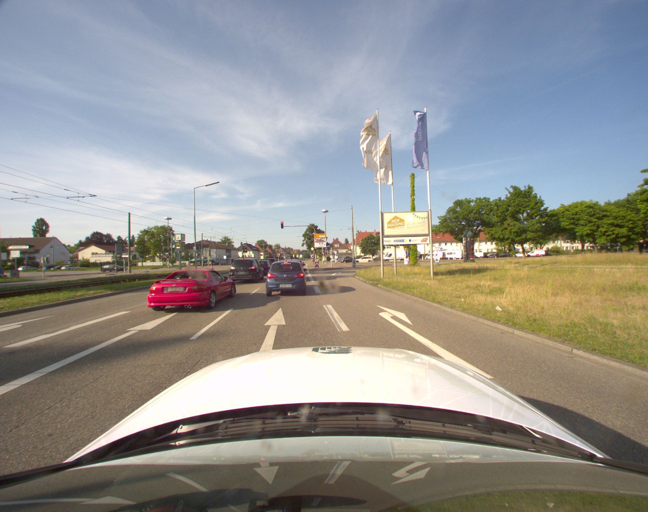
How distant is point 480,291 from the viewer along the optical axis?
33.7 feet

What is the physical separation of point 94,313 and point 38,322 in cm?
113

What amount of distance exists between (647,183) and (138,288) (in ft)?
166

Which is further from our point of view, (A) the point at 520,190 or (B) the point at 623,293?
(A) the point at 520,190

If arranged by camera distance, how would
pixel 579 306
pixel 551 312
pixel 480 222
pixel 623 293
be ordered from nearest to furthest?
pixel 551 312, pixel 579 306, pixel 623 293, pixel 480 222

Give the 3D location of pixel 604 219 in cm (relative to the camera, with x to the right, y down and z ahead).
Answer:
(4066, -506, 3571)

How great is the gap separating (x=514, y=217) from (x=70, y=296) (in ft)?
153

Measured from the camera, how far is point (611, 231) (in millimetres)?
34782

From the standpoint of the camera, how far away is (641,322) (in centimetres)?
514

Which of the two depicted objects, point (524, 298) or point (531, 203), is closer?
point (524, 298)

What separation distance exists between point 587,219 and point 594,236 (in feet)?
15.7

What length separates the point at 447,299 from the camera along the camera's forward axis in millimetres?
8199

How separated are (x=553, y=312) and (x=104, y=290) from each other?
16.7 metres

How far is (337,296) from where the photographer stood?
9.90 metres

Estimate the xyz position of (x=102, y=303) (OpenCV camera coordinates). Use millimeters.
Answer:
(-8178, 1734, 8768)

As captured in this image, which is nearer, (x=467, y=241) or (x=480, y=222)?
(x=467, y=241)

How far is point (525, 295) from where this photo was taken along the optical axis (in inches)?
323

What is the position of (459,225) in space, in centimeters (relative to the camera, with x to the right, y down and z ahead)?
(2873, -638, 5339)

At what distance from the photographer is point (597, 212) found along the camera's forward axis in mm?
35986

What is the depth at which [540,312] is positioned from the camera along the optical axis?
20.3 ft

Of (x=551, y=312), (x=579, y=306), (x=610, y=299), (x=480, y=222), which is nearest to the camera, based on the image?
(x=551, y=312)

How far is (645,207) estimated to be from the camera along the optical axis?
82.2 feet

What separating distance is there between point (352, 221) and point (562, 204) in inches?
1393
